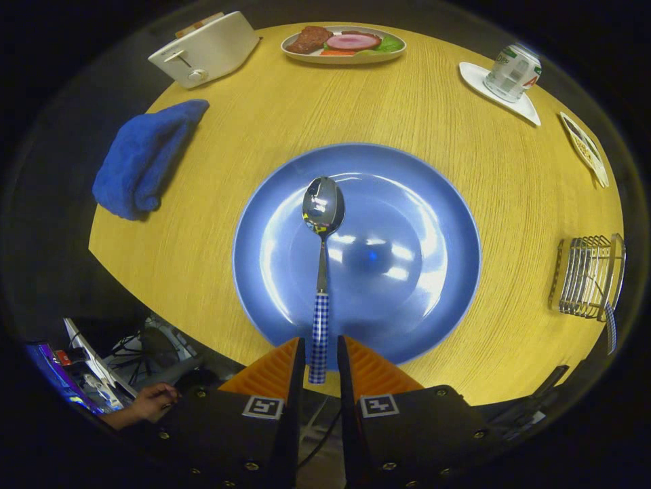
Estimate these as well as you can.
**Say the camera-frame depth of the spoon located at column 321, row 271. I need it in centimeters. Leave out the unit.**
18

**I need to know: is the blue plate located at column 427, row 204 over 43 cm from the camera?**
no

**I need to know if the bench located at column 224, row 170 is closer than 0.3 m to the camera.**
yes

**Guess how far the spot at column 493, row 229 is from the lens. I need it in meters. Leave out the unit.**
0.17

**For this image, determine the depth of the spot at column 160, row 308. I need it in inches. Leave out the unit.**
9

